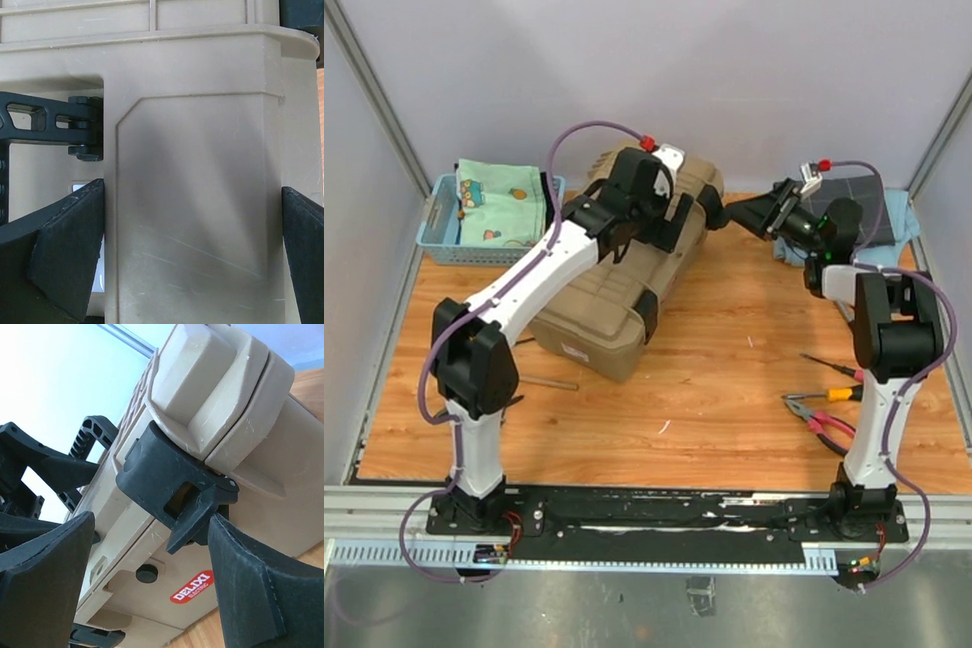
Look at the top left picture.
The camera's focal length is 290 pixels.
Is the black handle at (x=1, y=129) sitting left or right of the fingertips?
I'd say left.
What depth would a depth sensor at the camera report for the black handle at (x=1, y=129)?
11.3 centimeters or so.
